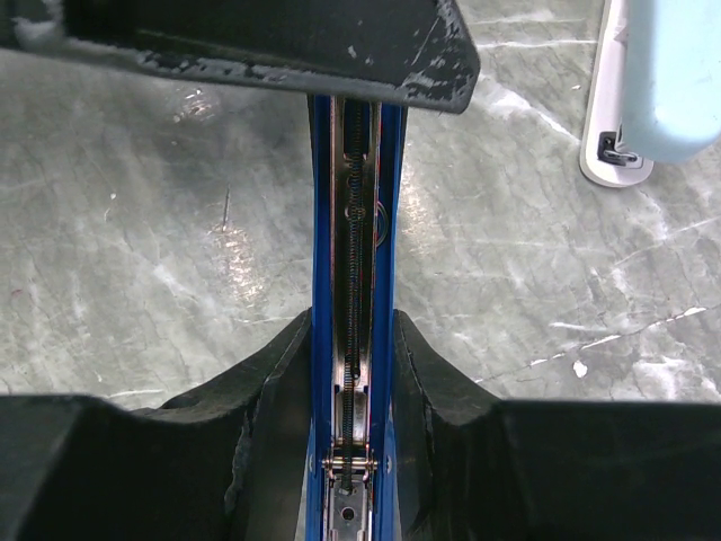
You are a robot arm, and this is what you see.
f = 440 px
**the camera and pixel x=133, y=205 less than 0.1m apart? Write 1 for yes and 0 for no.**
0

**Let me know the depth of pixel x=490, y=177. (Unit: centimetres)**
19.6

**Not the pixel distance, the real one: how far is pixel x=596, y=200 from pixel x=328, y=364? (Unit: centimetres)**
14.3

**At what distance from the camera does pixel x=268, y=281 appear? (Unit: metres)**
0.193

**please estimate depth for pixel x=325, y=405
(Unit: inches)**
5.3

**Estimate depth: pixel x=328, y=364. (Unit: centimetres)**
12.9

